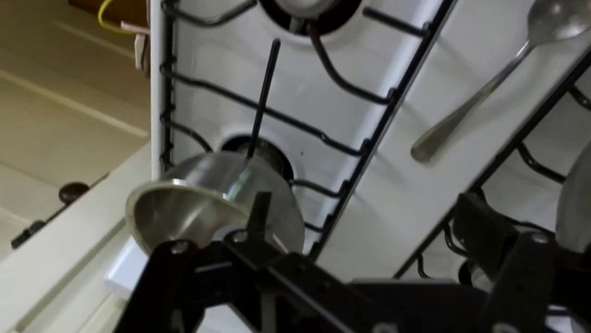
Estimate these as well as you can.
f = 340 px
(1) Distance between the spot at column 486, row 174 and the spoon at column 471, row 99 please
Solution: 80 mm.
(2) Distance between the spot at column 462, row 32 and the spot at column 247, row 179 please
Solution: 206 mm.
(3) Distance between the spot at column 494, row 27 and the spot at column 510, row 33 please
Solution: 12 mm.
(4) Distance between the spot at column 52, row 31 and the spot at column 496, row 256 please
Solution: 1557 mm.
